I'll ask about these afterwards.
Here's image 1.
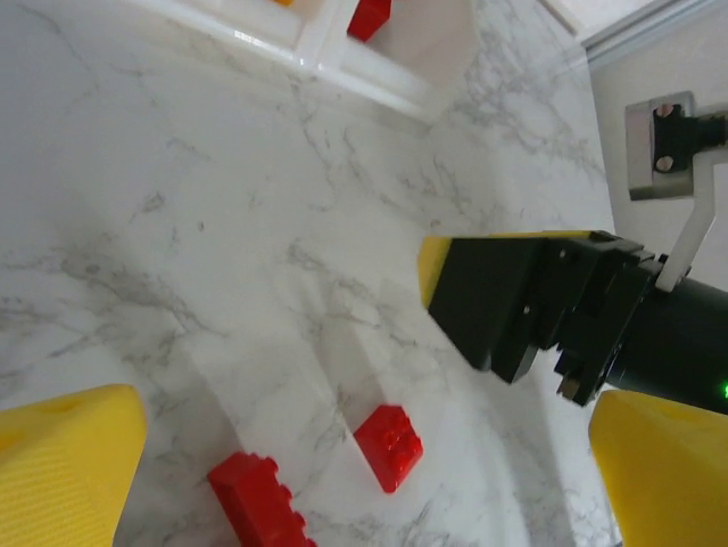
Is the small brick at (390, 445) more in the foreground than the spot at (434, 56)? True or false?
true
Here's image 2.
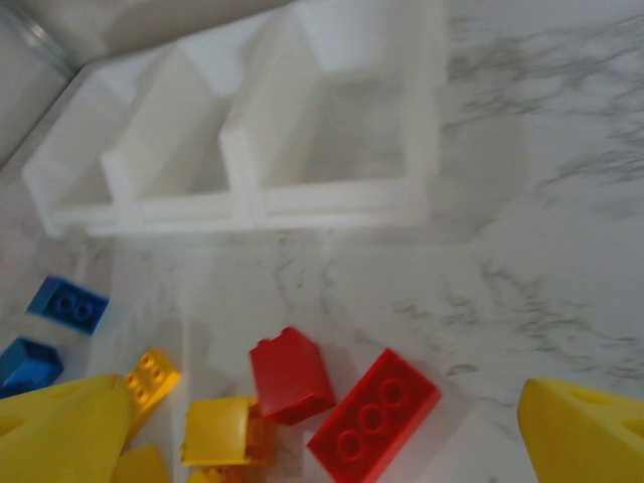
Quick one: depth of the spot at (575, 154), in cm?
24.0
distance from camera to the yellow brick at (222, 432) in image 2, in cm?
20.4
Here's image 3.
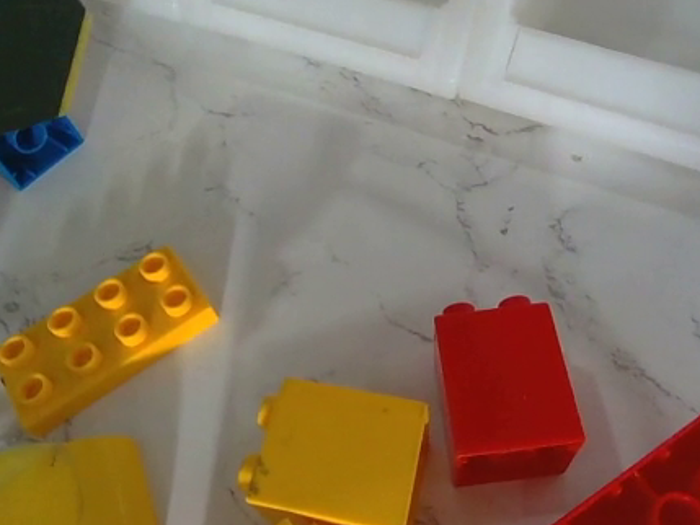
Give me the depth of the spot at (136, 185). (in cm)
25.3
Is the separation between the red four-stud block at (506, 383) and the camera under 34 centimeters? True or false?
true
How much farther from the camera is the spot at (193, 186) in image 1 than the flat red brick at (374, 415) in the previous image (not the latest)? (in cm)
5.0
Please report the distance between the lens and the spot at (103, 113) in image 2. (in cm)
42.3
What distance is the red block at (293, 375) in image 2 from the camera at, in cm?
20.5
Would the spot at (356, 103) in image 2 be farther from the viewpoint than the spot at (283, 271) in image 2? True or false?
true
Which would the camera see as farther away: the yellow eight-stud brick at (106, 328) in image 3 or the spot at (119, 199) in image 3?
spot at (119, 199) in image 3
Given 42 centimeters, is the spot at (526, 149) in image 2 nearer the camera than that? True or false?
true
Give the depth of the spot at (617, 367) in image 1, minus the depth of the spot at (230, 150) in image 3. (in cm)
-7.7
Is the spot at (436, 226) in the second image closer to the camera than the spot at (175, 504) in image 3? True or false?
false
